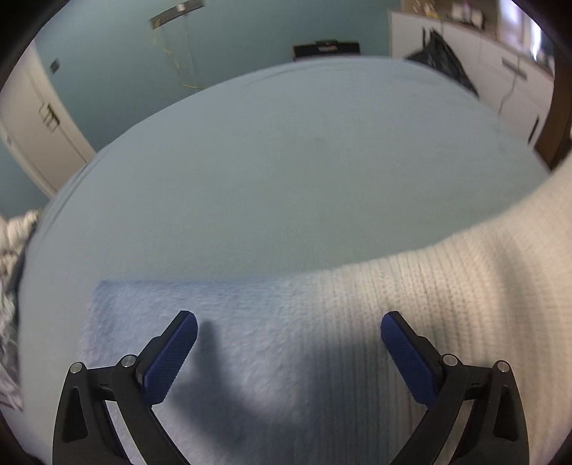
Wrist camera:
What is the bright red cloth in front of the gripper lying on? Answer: The cloth isn't red; it's whitish, on a plain grey-blue surface
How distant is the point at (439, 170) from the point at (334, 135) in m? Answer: 0.128
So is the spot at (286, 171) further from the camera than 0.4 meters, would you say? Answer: No.
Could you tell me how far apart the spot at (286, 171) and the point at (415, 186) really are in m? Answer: 0.130
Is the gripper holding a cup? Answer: No
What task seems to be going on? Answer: Handling a piece of cloth, perhaps folding it
